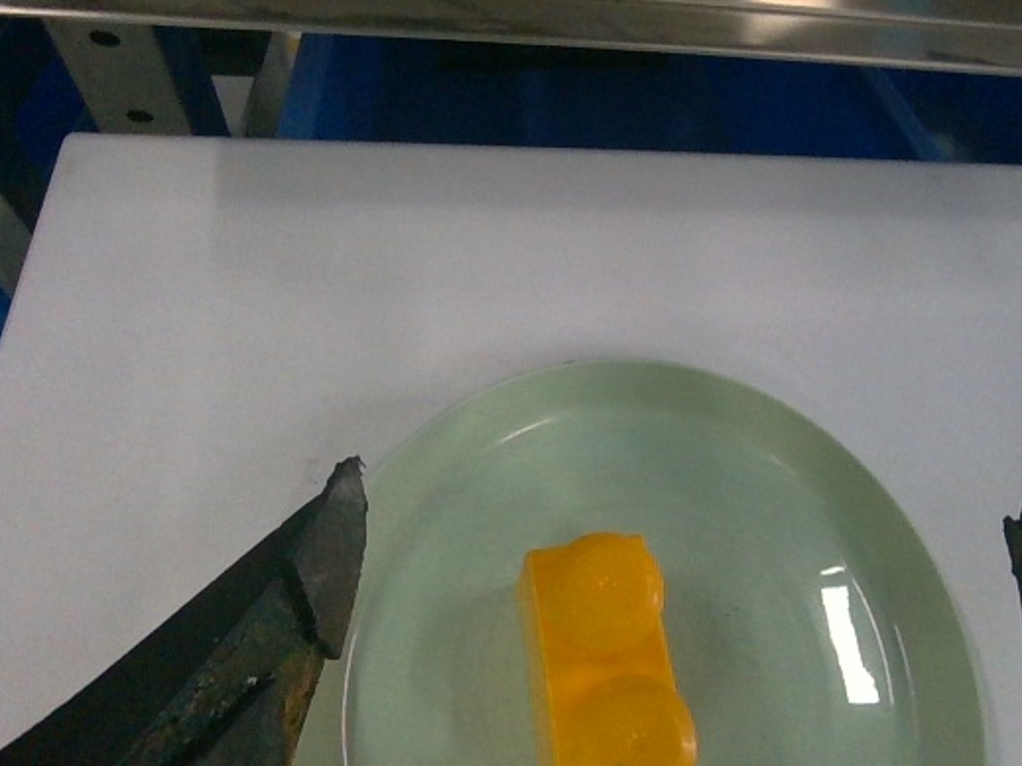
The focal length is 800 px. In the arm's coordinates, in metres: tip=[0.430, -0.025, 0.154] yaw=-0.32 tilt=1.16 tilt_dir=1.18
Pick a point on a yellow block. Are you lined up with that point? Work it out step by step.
Yellow block: pixel (613, 678)
Going straight down, the gripper lands at: (596, 682)
Offset right in the picture ≈ 0.004 m
Offset up in the picture ≈ 0.001 m
Picture right, in the arm's axes = (cos(yaw), sin(yaw)) = (cos(-0.32), sin(-0.32)) = (0.949, -0.315)
Picture up, in the arm's axes = (-sin(yaw), cos(yaw)) = (0.315, 0.949)
Move = offset right × picture right + offset up × picture up = 0.004 × (0.949, -0.315) + 0.001 × (0.315, 0.949) = (0.004, 0.000) m
Goal = tip + move = (0.430, -0.025) + (0.004, 0.000) = (0.434, -0.025) m
Distance to move = √(0.004² + 0.000²) = 0.004 m
Lined up (within 0.02 m)? 0.004 < 0.02, so yes
